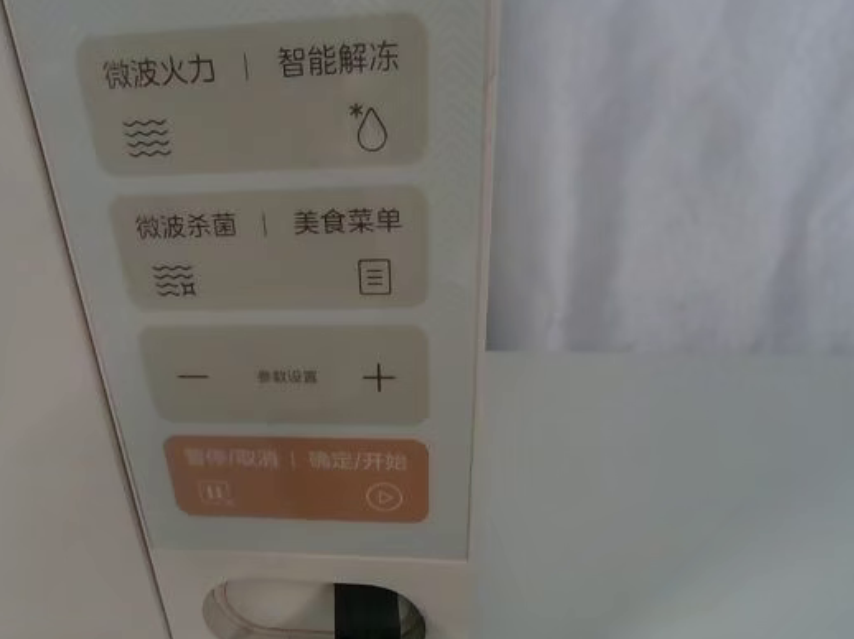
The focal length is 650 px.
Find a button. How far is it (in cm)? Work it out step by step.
Location: (213, 374)
Edge pixels: (147, 375), (427, 375)
Size in pixels = 427 - 147 = 280 px
Physical size ≈ 5.9 cm
Distance = focal length · physical size / size in pixels = 650 · 5.9 / 280 = 13.7 cm
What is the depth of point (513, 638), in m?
0.21
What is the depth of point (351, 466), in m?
0.14
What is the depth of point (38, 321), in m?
0.14
